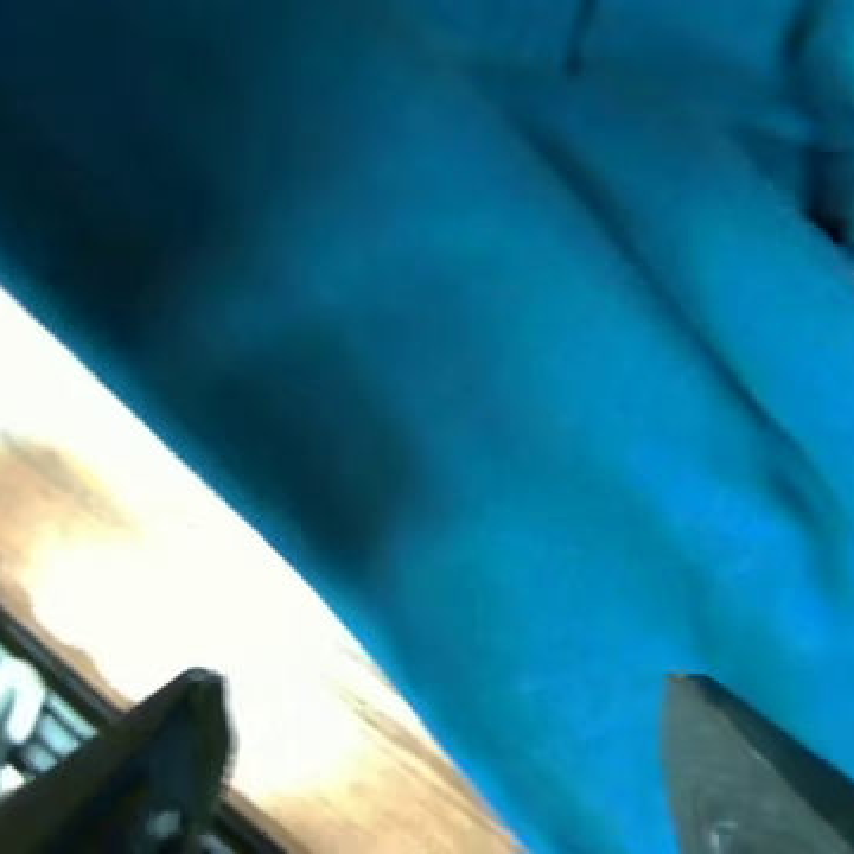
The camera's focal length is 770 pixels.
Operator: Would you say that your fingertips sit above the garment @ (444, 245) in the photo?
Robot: No.
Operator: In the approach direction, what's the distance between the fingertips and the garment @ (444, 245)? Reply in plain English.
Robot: 187 mm.
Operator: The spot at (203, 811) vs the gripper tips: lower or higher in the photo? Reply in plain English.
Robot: The spot at (203, 811) is lower in the photo.
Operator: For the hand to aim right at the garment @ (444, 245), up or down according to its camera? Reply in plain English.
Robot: Up, in the camera frame.
